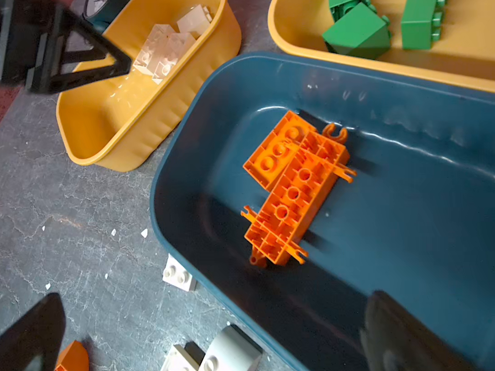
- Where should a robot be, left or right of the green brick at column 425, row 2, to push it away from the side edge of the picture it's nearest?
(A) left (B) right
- (B) right
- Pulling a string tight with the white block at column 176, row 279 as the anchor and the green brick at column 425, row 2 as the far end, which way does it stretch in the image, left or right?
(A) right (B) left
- (A) right
